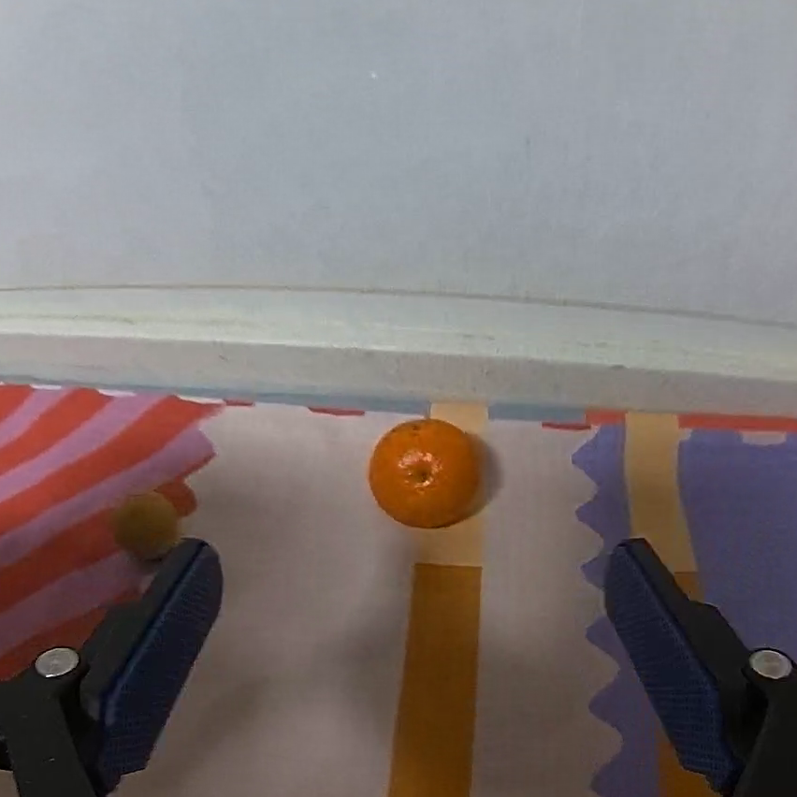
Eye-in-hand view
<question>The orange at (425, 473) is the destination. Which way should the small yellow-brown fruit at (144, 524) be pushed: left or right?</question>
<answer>right</answer>
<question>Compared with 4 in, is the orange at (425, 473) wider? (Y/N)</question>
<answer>N</answer>
